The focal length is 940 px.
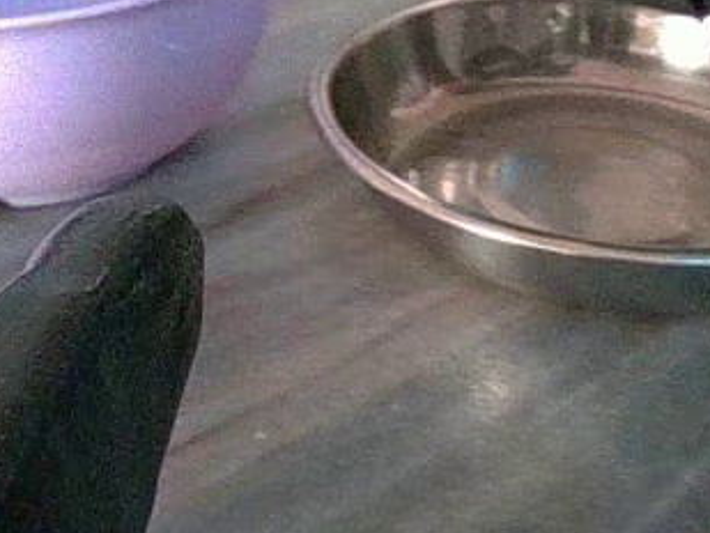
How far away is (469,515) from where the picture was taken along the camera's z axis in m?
0.159

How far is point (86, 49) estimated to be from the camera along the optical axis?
19.9 cm

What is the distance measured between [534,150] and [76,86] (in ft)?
0.397

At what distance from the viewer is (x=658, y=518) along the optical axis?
0.157m

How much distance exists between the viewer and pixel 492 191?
0.240 meters

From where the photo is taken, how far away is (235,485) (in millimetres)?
165

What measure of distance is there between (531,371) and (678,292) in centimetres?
3.6

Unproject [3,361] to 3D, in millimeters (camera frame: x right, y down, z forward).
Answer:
(-25, 7, 70)

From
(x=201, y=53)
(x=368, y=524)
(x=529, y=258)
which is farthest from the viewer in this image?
(x=201, y=53)

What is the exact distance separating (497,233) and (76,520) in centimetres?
13.4

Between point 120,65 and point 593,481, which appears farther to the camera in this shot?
point 120,65

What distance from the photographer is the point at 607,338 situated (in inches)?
7.68

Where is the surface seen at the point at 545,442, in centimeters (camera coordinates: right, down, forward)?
(3.5, 3.2, 17.2)

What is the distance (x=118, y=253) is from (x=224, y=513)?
85 mm

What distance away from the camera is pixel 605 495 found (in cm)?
16.1

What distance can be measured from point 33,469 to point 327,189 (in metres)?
0.181

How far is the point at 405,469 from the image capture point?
6.59 inches

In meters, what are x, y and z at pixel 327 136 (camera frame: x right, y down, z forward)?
(-0.006, -0.030, 0.210)

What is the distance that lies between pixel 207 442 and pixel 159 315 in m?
0.088

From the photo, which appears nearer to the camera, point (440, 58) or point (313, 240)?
point (313, 240)

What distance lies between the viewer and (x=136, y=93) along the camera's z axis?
0.216 m

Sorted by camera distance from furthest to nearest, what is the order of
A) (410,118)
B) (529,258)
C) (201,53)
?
(410,118), (201,53), (529,258)

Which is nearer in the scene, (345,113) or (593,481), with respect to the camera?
(593,481)
